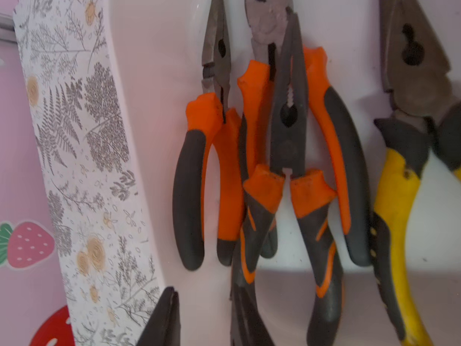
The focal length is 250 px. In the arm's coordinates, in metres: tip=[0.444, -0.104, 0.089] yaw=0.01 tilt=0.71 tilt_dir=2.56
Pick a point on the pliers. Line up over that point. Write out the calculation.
Pliers: at (430, 119)
Going straight down, the gripper lands at: (260, 250)
Offset right in the image ≈ 0.066 m
Offset up in the image ≈ 0.062 m
Image right, in the arm's axes = (cos(yaw), sin(yaw)) = (cos(0.01), sin(0.01)) = (1.000, 0.010)
Image up, in the arm's axes = (-sin(yaw), cos(yaw)) = (-0.010, 1.000)
Move = offset right × image right + offset up × image up = 0.066 × (1.000, 0.010) + 0.062 × (-0.010, 1.000) = (0.065, 0.063) m
Goal = tip + move = (0.444, -0.104) + (0.065, 0.063) = (0.509, -0.041) m
Distance to move = √(0.065² + 0.063²) = 0.091 m
Lined up already (within 0.02 m)? 0.091 ≥ 0.02, so no
